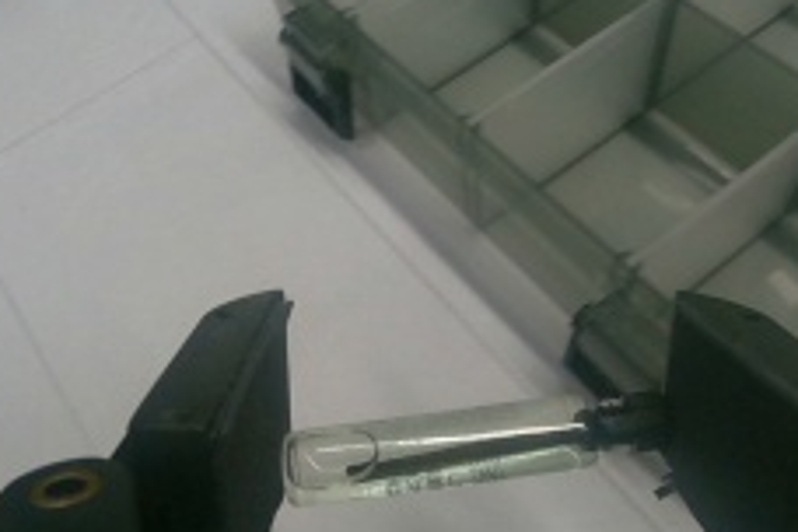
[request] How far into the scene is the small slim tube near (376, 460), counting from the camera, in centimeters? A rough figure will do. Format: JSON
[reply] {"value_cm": 8}
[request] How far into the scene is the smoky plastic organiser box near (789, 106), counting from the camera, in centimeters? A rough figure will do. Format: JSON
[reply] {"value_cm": 17}
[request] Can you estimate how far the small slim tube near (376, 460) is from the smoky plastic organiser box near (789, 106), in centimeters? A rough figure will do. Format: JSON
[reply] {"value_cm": 14}
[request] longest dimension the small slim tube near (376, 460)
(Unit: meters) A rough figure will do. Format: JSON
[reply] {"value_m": 0.03}
